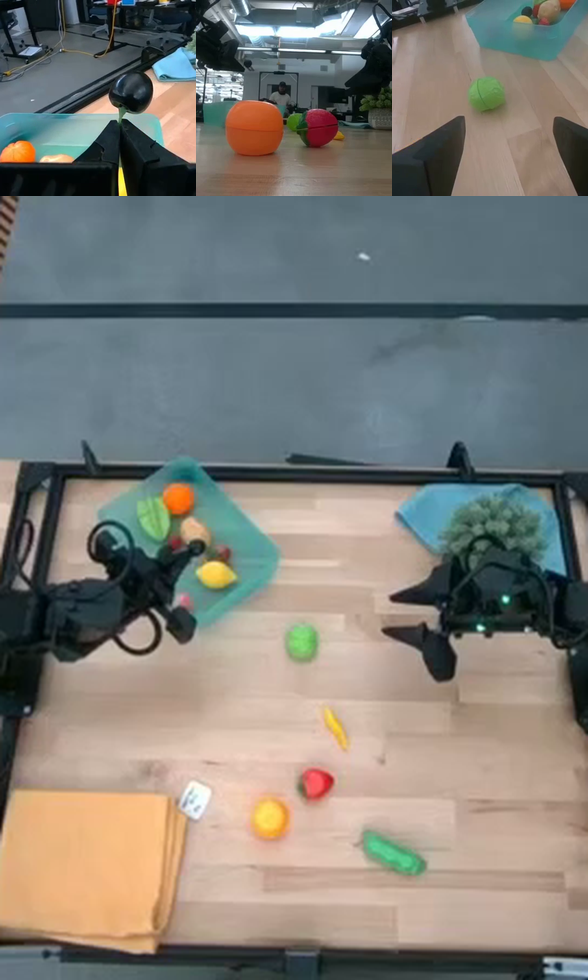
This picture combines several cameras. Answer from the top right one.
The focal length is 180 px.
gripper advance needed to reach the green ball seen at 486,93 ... 5 inches
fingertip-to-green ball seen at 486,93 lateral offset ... 1 inch left
